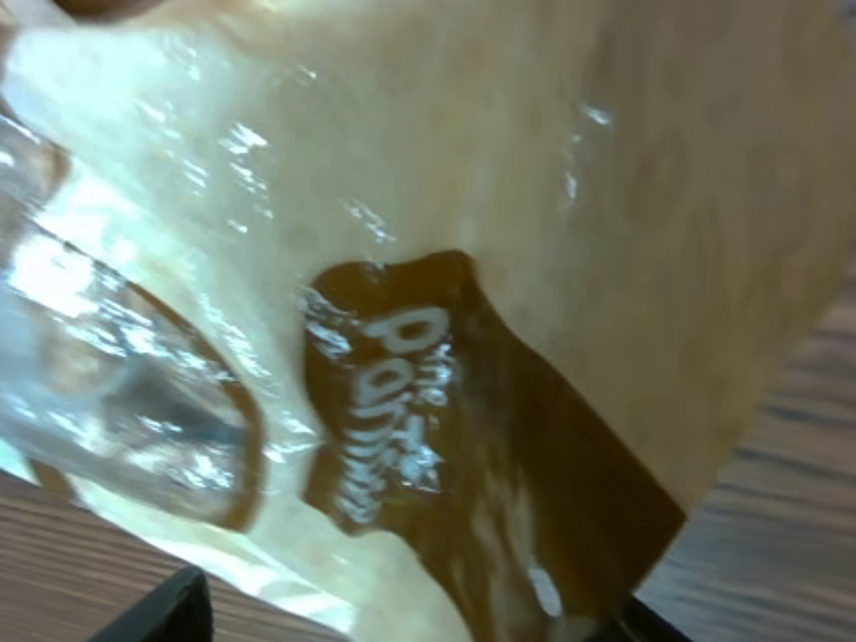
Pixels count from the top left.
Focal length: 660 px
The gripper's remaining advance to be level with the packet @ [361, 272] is 2.1 in.
